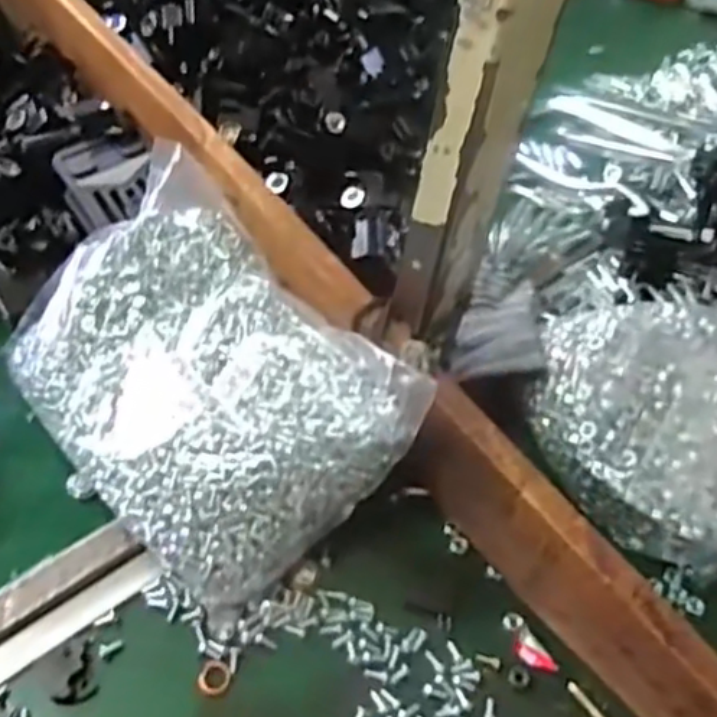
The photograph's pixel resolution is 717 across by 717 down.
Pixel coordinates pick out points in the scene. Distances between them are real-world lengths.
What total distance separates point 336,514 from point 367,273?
0.16 meters

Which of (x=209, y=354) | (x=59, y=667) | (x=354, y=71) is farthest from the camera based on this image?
(x=354, y=71)

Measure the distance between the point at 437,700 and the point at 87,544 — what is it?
0.20 metres

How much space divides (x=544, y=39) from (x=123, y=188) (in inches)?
13.41

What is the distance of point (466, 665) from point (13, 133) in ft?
1.59

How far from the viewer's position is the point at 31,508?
0.49m

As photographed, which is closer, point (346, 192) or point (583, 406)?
point (583, 406)

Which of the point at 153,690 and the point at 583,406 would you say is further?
the point at 583,406

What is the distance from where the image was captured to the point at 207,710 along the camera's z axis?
0.44m

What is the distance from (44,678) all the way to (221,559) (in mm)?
103

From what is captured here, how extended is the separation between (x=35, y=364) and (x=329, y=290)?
0.18m

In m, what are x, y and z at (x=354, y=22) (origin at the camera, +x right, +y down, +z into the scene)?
(-0.004, -0.299, 0.719)

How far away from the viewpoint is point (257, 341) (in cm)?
49.4

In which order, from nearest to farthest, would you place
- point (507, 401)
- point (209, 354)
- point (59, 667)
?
point (59, 667) < point (209, 354) < point (507, 401)

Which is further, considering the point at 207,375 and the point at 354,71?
the point at 354,71

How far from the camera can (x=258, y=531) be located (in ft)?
1.49

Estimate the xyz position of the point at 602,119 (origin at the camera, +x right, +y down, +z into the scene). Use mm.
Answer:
(219, -215, 739)

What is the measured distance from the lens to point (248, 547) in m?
0.45

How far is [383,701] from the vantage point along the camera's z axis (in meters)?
0.44

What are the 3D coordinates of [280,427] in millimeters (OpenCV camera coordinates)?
(-43, 37, 459)

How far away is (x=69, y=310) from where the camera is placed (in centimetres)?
50.1

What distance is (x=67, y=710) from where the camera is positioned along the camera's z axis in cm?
42.7

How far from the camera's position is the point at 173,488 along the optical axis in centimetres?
45.1
